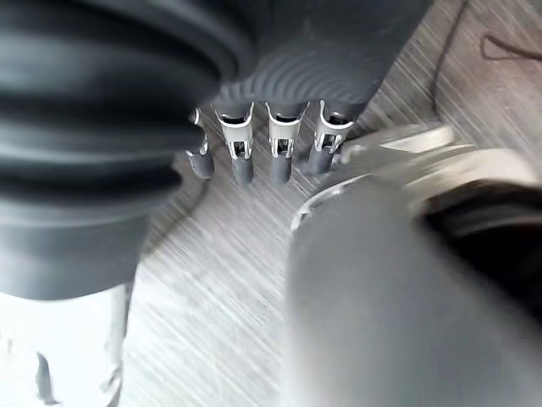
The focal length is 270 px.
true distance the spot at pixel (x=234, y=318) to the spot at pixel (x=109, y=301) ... 0.826m
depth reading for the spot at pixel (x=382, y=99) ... 0.547m
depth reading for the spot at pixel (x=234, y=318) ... 0.840m
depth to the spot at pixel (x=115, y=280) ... 0.068m
